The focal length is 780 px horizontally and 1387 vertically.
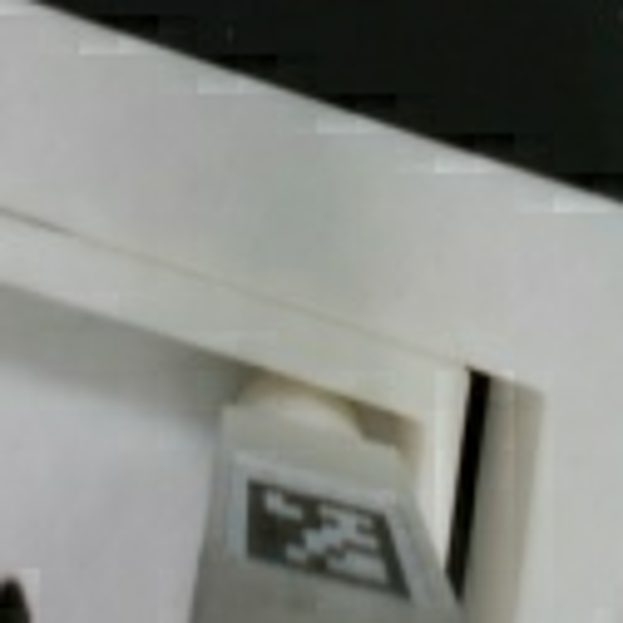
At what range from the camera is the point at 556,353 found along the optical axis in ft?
0.44

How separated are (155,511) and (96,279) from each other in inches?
1.62

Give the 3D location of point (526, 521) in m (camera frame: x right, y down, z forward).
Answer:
(0.037, 0.020, 0.139)

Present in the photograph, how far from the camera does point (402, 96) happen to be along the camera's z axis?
159 mm

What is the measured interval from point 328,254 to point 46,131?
0.05 meters

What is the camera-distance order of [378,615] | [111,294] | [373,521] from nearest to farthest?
[378,615] → [373,521] → [111,294]

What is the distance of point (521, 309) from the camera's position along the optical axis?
13.4 centimetres

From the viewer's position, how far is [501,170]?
13.2 cm

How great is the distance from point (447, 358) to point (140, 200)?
0.05 meters

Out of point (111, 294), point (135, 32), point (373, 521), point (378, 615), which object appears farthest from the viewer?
point (135, 32)

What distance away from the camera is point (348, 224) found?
0.429 feet

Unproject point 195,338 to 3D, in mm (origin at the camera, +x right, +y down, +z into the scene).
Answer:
(-20, 3, 131)

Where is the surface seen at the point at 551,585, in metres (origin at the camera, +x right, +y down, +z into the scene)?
(0.041, 0.027, 0.139)

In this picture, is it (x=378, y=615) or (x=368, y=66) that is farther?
(x=368, y=66)

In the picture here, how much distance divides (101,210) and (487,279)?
0.07 meters

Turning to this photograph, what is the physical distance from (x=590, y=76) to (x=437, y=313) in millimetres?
53

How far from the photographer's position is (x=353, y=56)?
15.7 centimetres

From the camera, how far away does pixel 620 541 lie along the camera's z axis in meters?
0.14

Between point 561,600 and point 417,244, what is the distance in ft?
0.14

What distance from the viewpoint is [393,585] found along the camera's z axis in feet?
0.31

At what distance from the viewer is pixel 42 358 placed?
15.7cm

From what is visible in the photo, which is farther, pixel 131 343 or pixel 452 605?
pixel 131 343
